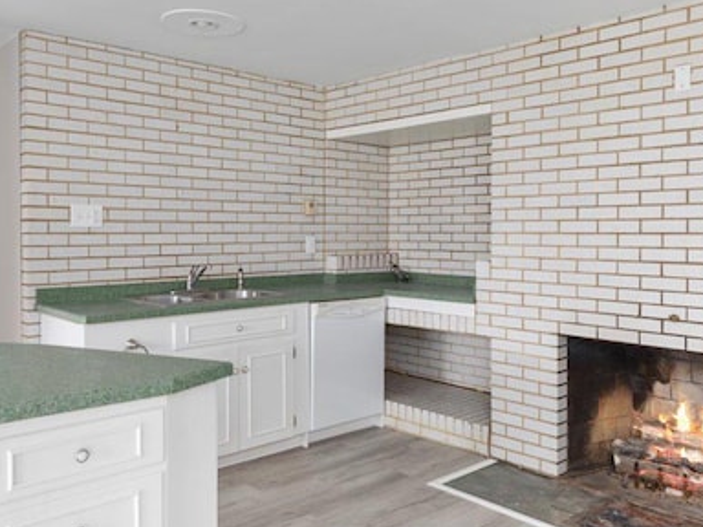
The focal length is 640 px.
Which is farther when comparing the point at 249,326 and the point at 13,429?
the point at 249,326

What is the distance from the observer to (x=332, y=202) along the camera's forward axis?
4871 millimetres

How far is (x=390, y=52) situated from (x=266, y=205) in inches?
53.9

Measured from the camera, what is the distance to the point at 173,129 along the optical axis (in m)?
4.01

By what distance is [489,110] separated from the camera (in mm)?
3768

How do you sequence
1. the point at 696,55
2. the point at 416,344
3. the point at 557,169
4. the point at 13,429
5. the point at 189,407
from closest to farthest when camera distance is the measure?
the point at 13,429, the point at 189,407, the point at 696,55, the point at 557,169, the point at 416,344

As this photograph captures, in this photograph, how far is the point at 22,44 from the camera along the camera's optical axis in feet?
11.4

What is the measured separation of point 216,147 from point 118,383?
2.80m

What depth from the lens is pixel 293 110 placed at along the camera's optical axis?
465cm

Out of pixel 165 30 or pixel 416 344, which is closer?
pixel 165 30

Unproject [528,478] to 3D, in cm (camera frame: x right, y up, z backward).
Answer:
(95, -116, -350)

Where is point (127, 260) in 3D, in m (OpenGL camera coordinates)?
(-1.33, 0.02, -3.84)

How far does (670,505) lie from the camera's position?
3.15 m

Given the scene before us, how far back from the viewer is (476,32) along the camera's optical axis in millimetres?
3458

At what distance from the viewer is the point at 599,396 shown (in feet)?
12.1

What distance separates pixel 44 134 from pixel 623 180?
3069mm

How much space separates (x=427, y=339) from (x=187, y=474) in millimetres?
3427

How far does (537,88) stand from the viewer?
11.6ft

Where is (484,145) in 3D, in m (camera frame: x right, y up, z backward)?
(0.95, 0.84, -4.53)

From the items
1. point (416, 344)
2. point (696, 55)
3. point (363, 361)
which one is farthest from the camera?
point (416, 344)

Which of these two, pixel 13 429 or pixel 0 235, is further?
pixel 0 235

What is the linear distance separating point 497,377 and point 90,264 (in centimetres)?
244

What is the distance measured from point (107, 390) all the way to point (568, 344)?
2638 mm
